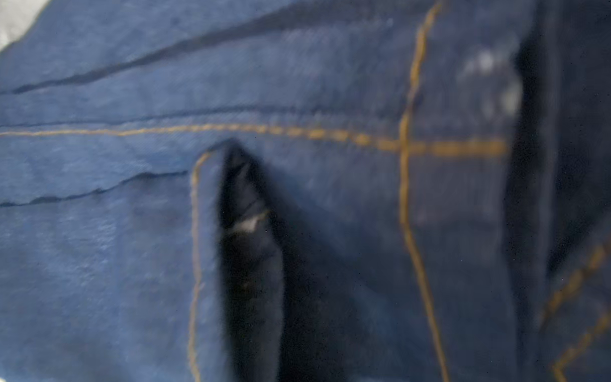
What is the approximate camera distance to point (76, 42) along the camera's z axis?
0.127 m

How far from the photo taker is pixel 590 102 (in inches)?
2.39

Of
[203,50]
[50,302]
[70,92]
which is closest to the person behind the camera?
[203,50]

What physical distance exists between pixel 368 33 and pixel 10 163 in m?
0.158

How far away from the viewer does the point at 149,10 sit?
102mm

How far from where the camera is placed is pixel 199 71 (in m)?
0.088

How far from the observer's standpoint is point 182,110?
93mm

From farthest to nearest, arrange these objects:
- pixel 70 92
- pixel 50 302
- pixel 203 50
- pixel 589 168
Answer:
pixel 50 302 → pixel 70 92 → pixel 203 50 → pixel 589 168

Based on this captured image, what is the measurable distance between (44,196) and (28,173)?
0.40 inches

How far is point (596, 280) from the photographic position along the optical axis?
62 millimetres

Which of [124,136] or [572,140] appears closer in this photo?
[572,140]

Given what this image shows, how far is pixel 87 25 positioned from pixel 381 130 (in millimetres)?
108

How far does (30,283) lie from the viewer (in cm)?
16.0

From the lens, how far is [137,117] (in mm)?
103

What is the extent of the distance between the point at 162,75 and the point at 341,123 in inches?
2.04

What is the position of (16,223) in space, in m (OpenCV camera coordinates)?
(-0.125, 0.014, 0.155)

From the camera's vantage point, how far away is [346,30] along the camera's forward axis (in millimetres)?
70

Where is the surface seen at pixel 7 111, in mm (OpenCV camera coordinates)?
(-120, -29, 149)

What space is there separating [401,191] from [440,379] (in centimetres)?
4.7

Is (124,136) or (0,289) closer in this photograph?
(124,136)

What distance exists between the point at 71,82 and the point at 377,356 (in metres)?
0.134

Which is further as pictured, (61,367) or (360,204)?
(61,367)

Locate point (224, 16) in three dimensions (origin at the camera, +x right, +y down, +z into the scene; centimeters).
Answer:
(-1.9, -3.8, 8.7)
